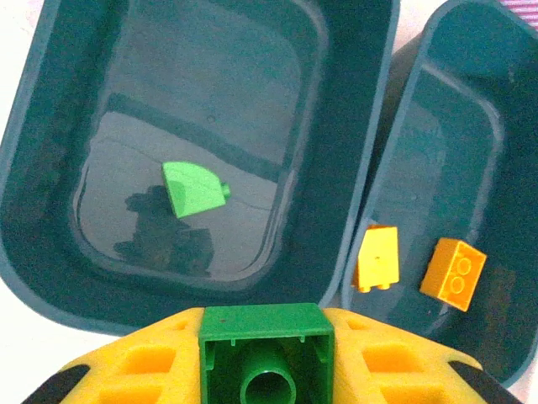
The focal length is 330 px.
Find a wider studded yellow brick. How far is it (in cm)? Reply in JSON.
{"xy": [456, 264], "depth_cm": 25.5}
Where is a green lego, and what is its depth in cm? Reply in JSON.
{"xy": [197, 191], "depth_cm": 18.5}
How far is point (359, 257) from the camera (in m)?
0.217
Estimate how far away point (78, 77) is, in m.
0.172
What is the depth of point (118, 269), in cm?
20.0
